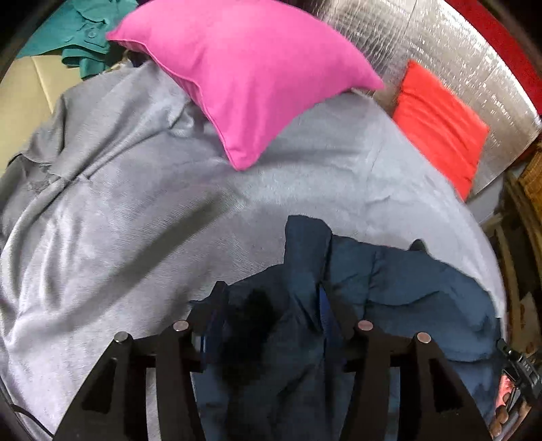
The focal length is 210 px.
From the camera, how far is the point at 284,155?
26.1 centimetres

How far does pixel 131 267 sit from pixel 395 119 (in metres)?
0.672

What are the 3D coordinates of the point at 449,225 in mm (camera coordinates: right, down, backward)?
(391, -15, -330)

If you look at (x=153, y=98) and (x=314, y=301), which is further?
(x=153, y=98)

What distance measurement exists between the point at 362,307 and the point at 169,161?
0.247 m

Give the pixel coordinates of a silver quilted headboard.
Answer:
(457, 50)

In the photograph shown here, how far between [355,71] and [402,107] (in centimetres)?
35.0

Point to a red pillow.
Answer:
[440,126]

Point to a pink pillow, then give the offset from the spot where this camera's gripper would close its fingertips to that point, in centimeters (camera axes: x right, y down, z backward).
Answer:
(250, 68), offset (-1.8, -19.0, -2.2)

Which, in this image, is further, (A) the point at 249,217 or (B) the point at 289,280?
(A) the point at 249,217

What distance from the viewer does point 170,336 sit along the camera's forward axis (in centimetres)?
6.6

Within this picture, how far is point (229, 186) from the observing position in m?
0.204

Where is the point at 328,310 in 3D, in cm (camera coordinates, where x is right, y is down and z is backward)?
(2.7, 3.6, -9.0)

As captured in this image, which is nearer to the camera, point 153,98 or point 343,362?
point 343,362

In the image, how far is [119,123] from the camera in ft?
0.674

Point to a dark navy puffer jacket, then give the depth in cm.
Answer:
(406, 291), 13.0 cm

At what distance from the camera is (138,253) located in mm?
150

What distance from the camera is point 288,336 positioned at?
11.3cm

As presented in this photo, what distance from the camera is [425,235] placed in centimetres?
28.5

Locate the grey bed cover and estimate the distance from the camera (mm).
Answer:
[135,204], 179 mm

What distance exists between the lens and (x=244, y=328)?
119 mm

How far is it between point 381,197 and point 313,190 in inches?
5.32
